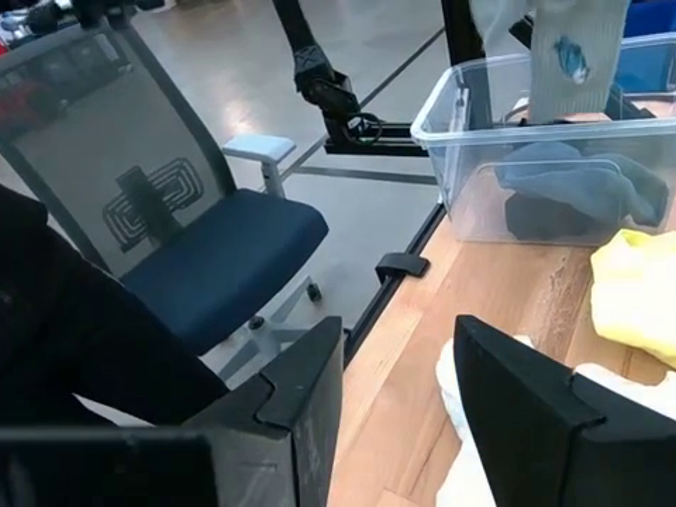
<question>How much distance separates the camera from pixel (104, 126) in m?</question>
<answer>1.252 meters</answer>
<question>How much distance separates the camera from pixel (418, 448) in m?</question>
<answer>0.370 meters</answer>
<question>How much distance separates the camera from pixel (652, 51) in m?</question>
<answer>0.467 meters</answer>
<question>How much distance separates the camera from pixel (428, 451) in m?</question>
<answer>0.366 meters</answer>
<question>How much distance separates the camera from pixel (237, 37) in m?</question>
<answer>5.273 meters</answer>
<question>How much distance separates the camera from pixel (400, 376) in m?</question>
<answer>0.429 meters</answer>
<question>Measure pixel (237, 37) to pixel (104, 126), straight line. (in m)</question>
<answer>4.586 meters</answer>
